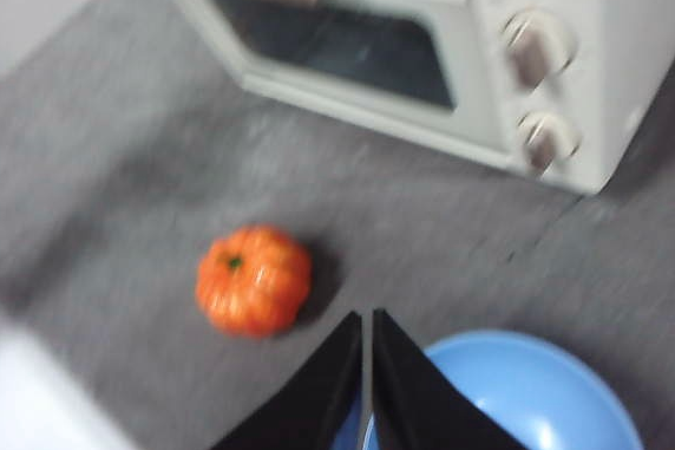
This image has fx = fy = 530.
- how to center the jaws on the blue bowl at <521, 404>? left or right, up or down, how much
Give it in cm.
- Right by 8.9 cm, then down by 14.8 cm
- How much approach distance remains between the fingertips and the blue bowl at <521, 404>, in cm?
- 13.8 cm
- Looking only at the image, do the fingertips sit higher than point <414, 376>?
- Yes
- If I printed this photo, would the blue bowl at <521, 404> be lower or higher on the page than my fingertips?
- Lower
